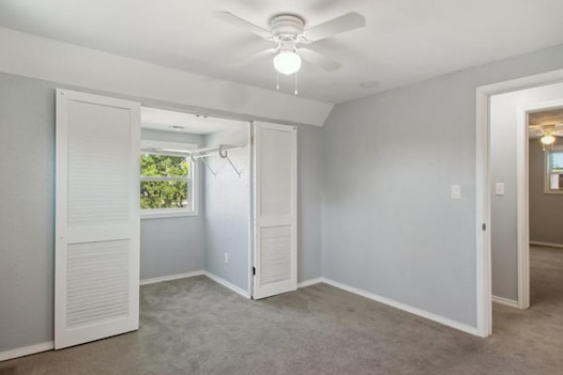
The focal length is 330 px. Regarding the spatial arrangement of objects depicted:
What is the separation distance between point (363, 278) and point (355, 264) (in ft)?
0.60

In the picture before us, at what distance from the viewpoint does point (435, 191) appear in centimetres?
312

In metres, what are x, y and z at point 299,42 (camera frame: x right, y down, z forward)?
(0.12, -0.96, 2.13)

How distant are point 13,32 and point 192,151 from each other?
2.74 m

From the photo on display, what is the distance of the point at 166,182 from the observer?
4883 millimetres

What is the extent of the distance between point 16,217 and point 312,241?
307 cm

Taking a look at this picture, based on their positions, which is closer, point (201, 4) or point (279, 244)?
point (201, 4)

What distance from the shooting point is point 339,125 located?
13.6ft

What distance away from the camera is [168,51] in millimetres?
2568

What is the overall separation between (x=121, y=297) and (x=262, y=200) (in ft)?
5.59

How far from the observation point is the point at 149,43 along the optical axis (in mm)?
2411

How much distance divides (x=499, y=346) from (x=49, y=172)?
383cm

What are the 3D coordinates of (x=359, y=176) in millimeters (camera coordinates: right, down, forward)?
(936, -130, 3892)

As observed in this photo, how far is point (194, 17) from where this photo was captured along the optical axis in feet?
6.64

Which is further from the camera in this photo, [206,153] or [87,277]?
[206,153]

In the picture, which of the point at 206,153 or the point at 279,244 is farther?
the point at 206,153

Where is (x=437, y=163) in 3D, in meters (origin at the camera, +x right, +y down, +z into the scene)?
(1.50, -0.23, 3.10)

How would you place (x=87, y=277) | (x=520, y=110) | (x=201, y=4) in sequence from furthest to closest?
1. (x=520, y=110)
2. (x=87, y=277)
3. (x=201, y=4)

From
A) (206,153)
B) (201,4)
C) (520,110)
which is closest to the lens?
(201,4)

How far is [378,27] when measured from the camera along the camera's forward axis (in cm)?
211

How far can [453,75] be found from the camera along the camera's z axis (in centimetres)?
294

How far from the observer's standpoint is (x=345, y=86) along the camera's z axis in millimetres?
3407

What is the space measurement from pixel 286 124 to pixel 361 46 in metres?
1.82
